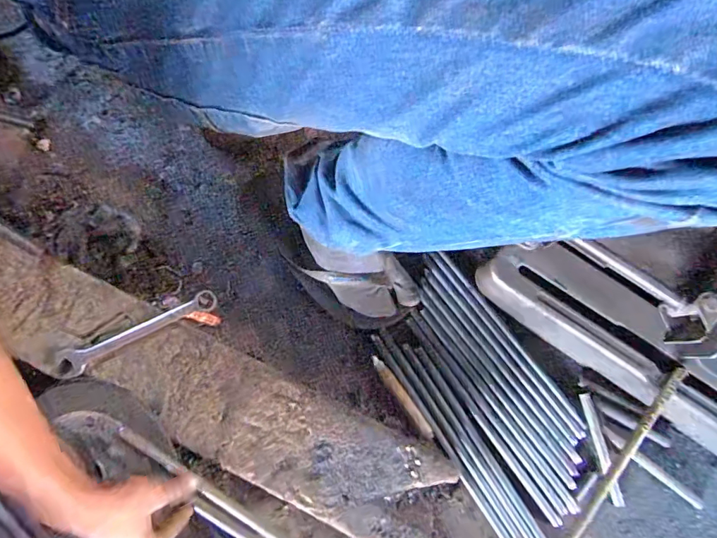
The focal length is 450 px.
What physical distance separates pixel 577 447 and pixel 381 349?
0.917ft

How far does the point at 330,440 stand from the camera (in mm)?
532

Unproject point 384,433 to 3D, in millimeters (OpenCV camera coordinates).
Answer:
(31, 196, 543)

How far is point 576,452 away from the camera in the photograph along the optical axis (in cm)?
57.9

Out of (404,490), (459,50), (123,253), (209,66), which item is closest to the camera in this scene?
(459,50)

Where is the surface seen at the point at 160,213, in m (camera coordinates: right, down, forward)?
(-0.278, -0.078, 0.637)

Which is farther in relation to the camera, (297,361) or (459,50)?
(297,361)

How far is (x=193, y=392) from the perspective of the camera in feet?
1.75

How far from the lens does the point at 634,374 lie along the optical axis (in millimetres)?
552

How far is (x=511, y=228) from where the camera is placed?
24.1 cm

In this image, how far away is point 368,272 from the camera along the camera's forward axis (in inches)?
22.87

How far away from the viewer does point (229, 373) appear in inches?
21.23

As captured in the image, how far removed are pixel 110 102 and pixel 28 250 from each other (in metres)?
0.26

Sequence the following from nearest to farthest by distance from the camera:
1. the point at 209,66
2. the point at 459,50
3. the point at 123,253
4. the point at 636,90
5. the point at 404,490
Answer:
the point at 636,90, the point at 459,50, the point at 209,66, the point at 404,490, the point at 123,253

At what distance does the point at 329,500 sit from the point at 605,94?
50.2 cm

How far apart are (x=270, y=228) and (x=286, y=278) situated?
74mm

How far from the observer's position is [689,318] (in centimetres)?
51.8

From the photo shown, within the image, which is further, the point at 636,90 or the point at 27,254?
the point at 27,254

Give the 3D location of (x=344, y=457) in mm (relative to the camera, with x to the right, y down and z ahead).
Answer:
(-17, 219, 529)

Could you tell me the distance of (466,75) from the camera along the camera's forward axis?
0.18 metres

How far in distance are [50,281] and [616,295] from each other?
2.294 feet

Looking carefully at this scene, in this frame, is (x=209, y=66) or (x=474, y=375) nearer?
(x=209, y=66)

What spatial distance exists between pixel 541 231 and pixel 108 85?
2.251 ft
